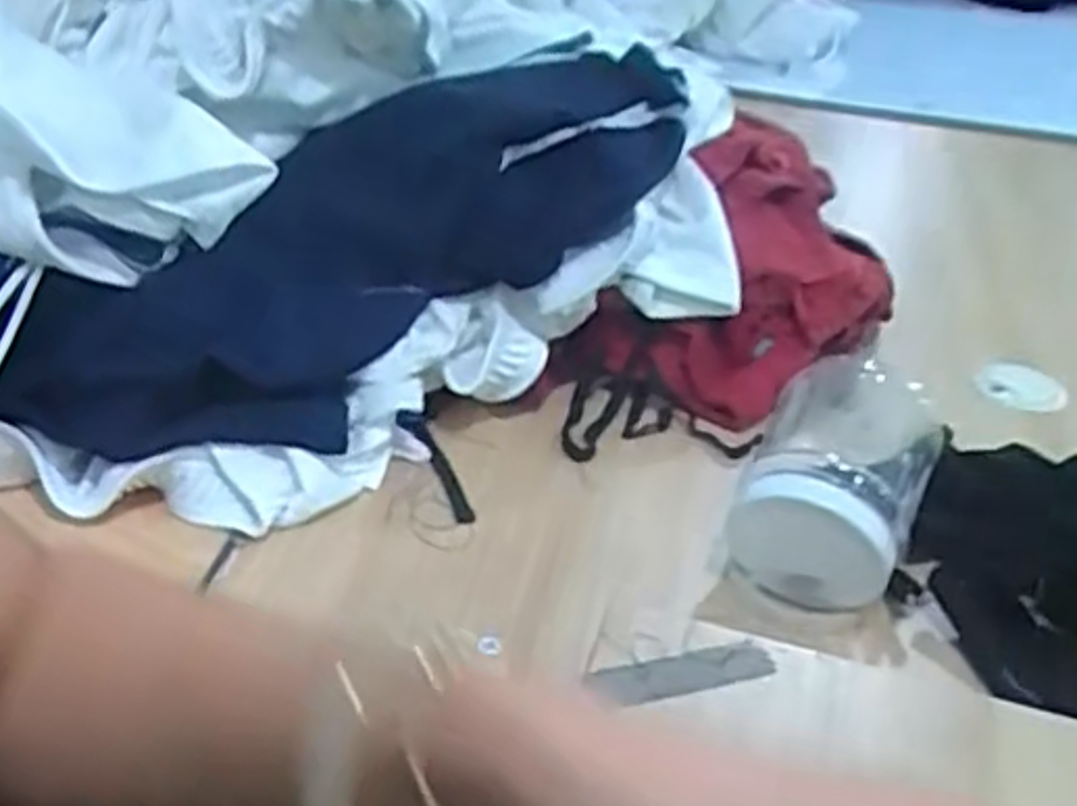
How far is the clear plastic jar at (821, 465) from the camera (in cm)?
69.2
